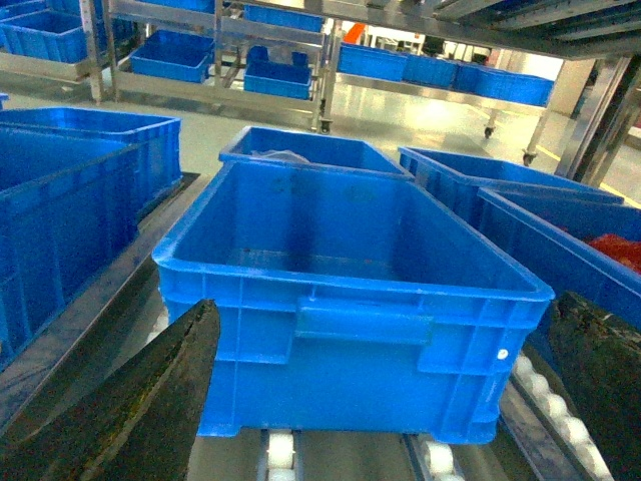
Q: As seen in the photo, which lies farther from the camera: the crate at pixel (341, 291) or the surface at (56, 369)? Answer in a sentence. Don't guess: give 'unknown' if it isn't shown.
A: Ranking the crate at pixel (341, 291) and the surface at (56, 369) by depth, the farther comes out as the surface at (56, 369).
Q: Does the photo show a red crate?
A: No
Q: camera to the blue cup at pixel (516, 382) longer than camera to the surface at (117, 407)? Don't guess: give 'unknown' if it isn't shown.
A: unknown
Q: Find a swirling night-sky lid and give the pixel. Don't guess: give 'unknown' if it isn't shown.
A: unknown
